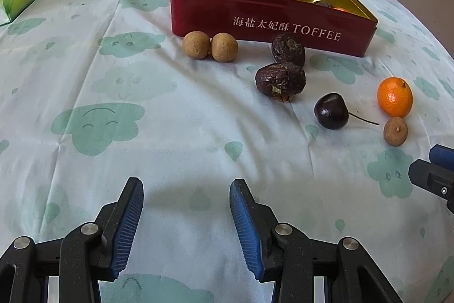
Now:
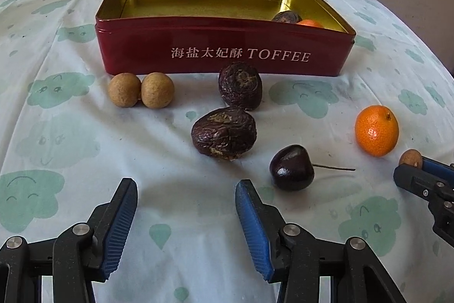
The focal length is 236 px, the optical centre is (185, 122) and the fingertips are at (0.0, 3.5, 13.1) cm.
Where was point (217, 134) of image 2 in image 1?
[279, 74]
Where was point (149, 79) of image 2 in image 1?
[219, 36]
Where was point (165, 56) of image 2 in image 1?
[227, 23]
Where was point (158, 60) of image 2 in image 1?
[221, 26]
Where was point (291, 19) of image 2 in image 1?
[325, 7]
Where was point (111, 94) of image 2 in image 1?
[186, 46]
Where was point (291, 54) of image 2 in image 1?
[326, 32]
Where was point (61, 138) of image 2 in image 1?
[139, 79]
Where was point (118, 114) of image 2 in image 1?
[190, 63]
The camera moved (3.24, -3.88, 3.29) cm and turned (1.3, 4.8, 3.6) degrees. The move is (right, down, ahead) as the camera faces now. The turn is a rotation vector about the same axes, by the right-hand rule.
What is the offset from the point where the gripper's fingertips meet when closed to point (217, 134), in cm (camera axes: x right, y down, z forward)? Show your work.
Match in image 1: (279, 74)
Lens distortion: too large to triangulate
Depth by eye ≈ 12.5 cm
Right of the camera = (x - centre x) · depth / focal length = (217 - 185) · 12.5 / 236 = 1.7 cm
Down from the camera = (y - centre y) · depth / focal length = (134 - 122) · 12.5 / 236 = 0.6 cm
Offset = (right, down, depth) - fingertips = (1.7, 0.6, 12.5) - (0.0, 3.5, 13.1) = (1.7, -2.9, -0.6) cm
Between the fingers? no
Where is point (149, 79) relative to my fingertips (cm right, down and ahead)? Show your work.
Match in image 1: (219, 36)
Lens distortion: small
Corrected for the turn = (219, 36) rotated by (-1.3, -4.8, -3.6) degrees = (194, 41)
Shift in x = 194 - 149 = 45 px
Pixels from centre = 194 - 185 = 9 px
Depth = (focal length · move right - pixels from centre · move ahead) / shift = (236 · 3.24 - 9 · 3.29) / 45 = (764.64 - 29.61) / 45 = 735.03 / 45 = 16.3 cm
Right of the camera ≈ -2.6 cm
Down from the camera ≈ -3.1 cm
Offset = (right, down, depth) - fingertips = (-2.6, -3.1, 16.3) - (0.0, 3.5, 13.1) = (-2.6, -6.6, 3.2) cm
Between the fingers? no
